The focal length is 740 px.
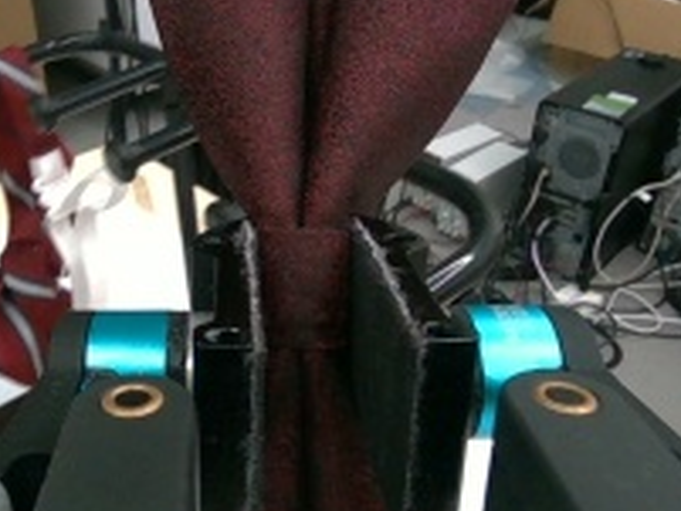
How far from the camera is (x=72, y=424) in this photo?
2.43 inches

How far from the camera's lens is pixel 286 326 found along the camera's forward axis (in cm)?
9.3

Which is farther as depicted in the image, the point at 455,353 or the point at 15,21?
the point at 15,21

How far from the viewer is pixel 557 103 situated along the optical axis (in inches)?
56.68

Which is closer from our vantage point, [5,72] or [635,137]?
[5,72]

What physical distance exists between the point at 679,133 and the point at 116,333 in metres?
1.595

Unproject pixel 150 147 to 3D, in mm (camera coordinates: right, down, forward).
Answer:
(-55, -31, 206)

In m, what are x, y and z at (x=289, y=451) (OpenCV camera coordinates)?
(-0.007, 0.024, 0.091)

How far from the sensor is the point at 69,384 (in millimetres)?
77

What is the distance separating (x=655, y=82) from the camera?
1.533 metres

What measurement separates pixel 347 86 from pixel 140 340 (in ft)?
0.121

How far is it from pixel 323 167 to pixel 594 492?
0.141 feet

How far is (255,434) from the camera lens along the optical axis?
78 mm

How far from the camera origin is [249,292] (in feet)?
0.274

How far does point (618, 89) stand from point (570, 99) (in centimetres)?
11.2

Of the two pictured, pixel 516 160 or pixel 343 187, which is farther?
pixel 516 160

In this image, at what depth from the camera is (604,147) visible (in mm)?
1407

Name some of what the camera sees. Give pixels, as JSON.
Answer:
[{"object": "dark red bow tie", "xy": [330, 38]}]
